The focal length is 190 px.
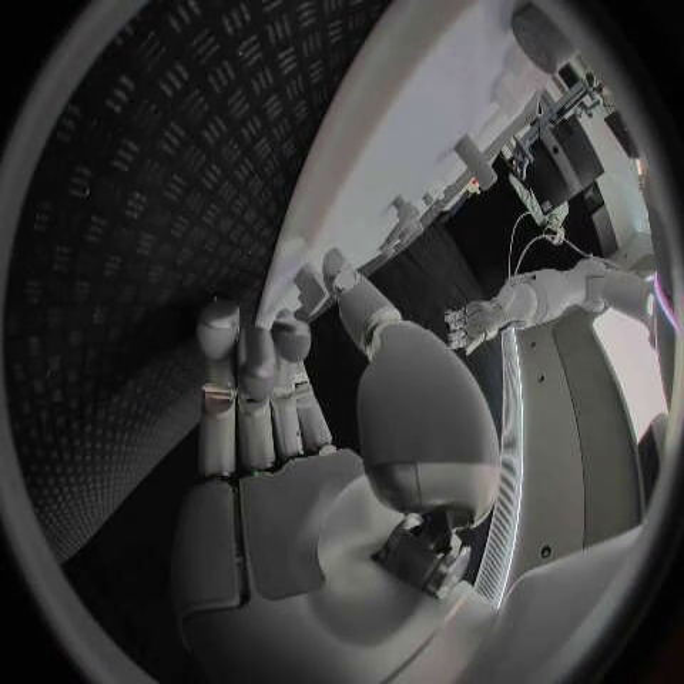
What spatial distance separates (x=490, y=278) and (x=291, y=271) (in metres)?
2.99

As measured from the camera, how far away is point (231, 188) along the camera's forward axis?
5.2cm

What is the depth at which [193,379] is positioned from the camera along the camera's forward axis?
0.435 ft

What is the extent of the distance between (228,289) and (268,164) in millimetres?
60

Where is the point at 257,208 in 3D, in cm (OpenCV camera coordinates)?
(-3.3, -4.5, 6.9)

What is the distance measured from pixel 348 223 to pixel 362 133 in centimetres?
4.7

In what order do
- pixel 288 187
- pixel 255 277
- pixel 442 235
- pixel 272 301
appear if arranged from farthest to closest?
pixel 442 235
pixel 272 301
pixel 255 277
pixel 288 187

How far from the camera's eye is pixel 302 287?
136mm

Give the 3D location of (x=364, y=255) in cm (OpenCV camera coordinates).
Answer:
(3.8, -9.6, 25.5)

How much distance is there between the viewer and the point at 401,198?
124mm

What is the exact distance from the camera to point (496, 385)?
1.57m

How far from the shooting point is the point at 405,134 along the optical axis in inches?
2.37

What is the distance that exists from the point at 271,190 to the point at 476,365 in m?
1.91

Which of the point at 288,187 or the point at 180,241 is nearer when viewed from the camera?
the point at 180,241

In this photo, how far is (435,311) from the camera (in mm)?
1346

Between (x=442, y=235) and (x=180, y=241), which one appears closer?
(x=180, y=241)

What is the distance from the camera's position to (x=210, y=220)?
0.179 ft

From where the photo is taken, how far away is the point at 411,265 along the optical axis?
1389 millimetres

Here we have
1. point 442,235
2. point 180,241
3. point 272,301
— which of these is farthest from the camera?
point 442,235

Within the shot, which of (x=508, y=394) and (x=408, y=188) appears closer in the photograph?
(x=408, y=188)

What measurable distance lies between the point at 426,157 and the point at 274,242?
105mm

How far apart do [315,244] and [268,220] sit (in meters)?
0.03

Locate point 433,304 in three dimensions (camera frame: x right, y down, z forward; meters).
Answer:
(0.754, -0.234, 1.369)
